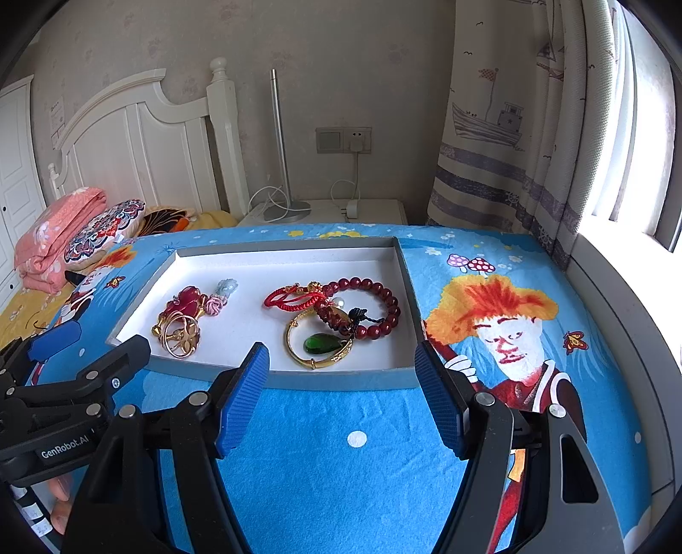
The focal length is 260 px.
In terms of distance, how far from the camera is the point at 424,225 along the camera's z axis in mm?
882

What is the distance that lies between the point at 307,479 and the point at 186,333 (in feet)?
0.549

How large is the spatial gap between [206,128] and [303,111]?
0.345 metres

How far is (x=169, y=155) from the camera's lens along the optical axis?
745mm

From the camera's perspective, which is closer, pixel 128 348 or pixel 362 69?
pixel 128 348

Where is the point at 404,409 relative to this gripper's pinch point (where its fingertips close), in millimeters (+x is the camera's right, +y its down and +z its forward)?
(42, 54, 37)

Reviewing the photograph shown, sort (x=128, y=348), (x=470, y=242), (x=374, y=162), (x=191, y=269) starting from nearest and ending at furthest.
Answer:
(x=128, y=348) < (x=191, y=269) < (x=470, y=242) < (x=374, y=162)

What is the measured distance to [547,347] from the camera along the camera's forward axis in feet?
0.620

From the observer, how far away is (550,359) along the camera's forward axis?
7.03 inches

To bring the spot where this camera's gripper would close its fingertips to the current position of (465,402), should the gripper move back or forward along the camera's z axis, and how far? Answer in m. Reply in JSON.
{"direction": "back", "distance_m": 0.060}

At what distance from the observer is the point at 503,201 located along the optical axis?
1.530ft

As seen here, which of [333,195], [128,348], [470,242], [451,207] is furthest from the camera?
[333,195]

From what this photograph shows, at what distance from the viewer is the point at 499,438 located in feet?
0.168

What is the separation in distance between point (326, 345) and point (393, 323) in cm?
5.9

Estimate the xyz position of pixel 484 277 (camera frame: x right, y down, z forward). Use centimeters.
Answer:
(16.6, -0.5, 27.7)

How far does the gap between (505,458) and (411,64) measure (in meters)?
0.881

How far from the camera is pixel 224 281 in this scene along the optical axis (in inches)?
10.64

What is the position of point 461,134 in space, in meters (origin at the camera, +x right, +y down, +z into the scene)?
(0.252, -0.313, 0.454)

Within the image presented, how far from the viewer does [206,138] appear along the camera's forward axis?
723 mm

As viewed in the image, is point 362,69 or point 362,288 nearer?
point 362,288

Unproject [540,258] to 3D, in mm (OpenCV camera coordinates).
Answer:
(288, -34, 303)

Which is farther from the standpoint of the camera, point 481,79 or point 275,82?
point 275,82

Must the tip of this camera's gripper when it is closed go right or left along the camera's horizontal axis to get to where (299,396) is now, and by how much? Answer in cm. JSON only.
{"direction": "left", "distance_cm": 3.3}

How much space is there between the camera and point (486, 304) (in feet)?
0.794

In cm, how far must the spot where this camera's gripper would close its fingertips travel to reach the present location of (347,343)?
7.4

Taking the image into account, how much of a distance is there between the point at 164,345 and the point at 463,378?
0.830ft

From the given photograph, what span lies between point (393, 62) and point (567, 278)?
0.733 meters
